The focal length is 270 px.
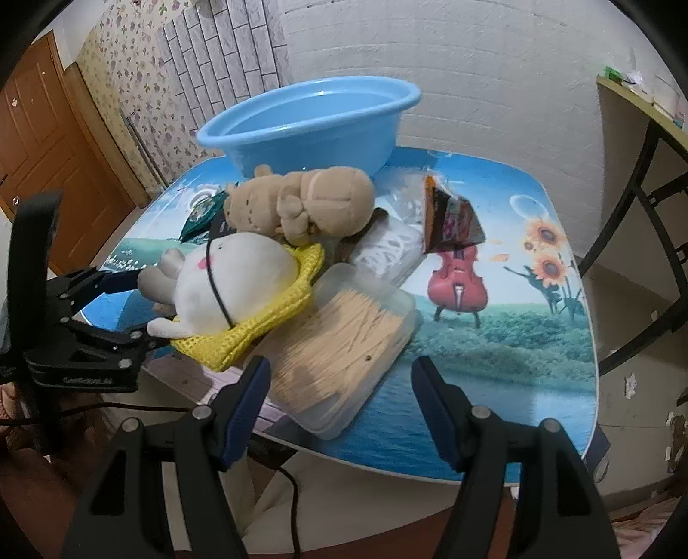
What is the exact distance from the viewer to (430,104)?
576 millimetres

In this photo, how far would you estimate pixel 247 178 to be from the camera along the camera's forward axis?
0.259 m

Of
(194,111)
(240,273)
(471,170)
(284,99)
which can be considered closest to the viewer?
(240,273)

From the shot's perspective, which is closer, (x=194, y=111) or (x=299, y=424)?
(x=299, y=424)

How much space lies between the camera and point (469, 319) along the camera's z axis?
0.164 meters

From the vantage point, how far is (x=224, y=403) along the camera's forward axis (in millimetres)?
77

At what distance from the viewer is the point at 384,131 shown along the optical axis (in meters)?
0.218

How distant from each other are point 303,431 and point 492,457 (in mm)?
111

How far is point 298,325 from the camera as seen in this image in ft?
0.511

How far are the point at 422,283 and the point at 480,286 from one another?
0.151ft

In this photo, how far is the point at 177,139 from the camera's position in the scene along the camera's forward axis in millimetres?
1011

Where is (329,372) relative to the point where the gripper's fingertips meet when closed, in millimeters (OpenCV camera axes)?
(-9, 9, 12)

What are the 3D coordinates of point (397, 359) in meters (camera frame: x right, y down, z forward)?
(0.034, 0.043, 0.156)

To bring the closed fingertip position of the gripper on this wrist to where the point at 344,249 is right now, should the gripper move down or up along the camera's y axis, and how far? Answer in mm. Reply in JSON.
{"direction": "up", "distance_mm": 62}

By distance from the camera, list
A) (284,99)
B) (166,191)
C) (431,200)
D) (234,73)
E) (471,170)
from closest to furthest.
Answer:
(431,200)
(471,170)
(284,99)
(166,191)
(234,73)

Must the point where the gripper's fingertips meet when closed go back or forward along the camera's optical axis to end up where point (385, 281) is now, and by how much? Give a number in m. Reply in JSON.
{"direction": "forward", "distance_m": 0.038}

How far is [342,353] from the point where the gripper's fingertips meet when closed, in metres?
0.016

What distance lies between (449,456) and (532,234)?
0.744 feet

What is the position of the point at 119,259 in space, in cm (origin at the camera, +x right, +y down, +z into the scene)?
(-32.0, -4.3, 27.6)

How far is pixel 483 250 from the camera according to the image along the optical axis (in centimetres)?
19.8

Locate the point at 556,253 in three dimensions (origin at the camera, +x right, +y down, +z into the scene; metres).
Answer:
(0.198, -0.033, 0.185)

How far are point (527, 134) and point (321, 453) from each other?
0.827m

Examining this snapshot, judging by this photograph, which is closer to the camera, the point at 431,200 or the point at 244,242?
the point at 244,242

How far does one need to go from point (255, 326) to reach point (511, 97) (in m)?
0.776

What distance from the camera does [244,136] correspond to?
17.2 centimetres

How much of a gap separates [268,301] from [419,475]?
0.124 meters

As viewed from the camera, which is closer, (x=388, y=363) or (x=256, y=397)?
(x=256, y=397)
